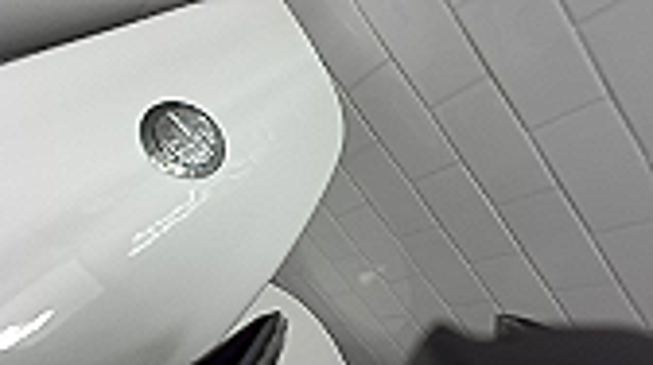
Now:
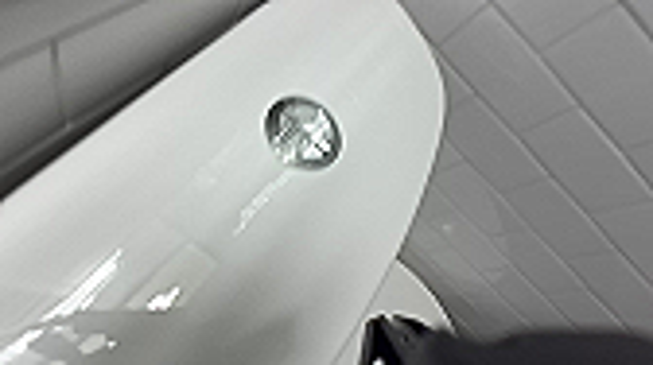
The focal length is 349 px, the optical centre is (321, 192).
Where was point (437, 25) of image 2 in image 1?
[346, 72]
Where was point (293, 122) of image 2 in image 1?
[174, 126]
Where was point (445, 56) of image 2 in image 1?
[351, 100]
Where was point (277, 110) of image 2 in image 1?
[157, 114]
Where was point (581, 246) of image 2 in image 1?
[465, 294]
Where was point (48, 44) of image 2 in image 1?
out of view
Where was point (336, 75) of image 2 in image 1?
[232, 91]
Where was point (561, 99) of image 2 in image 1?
[447, 153]
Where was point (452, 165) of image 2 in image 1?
[356, 206]
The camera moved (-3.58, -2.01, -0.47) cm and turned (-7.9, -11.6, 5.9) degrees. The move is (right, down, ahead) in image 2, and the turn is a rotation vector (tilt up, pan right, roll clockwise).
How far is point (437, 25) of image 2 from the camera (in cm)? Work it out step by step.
In image 1: (346, 72)
Lens distortion: small
With the camera's turn undone = (346, 72) rotated by (7.9, 11.6, -5.9) degrees = (406, 4)
Disparity in x = 406 − 437 = -31 px
Pixels from centre = 406 − 321 = 85 px
Depth = (focal length × move right − pixels from centre × move ahead) ÷ disparity = (349 × (-3.58) − 85 × (-0.47)) ÷ (-31) = (-1249.42 − (-39.95)) ÷ (-31) = -1209.47 ÷ (-31) = 39.0 cm
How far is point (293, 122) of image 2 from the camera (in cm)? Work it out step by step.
In image 1: (174, 126)
Lens distortion: small
With the camera's turn undone = (174, 126) rotated by (7.9, 11.6, -5.9) degrees = (240, 92)
Disparity in x = 240 − 293 = -53 px
Pixels from centre = 240 − 321 = -81 px
Depth = (focal length × move right − pixels from centre × move ahead) ÷ disparity = (349 × (-3.58) − (-81) × (-0.47)) ÷ (-53) = (-1249.42 − 38.07) ÷ (-53) = -1287.49 ÷ (-53) = 24.3 cm
